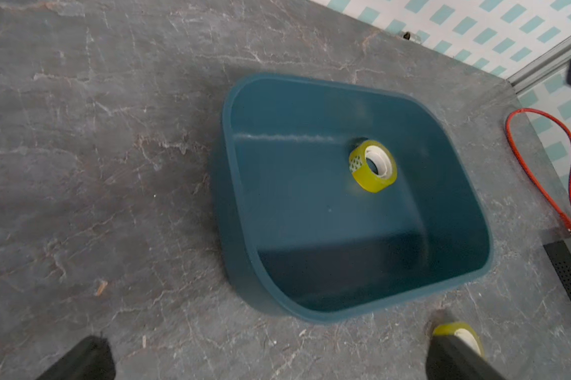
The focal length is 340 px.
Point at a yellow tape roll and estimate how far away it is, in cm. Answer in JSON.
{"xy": [372, 152], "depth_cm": 35.2}
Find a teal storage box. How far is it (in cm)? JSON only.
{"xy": [331, 252], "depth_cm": 28.8}
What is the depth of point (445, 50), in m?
0.63
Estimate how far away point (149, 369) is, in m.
0.20
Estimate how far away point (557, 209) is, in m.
0.52
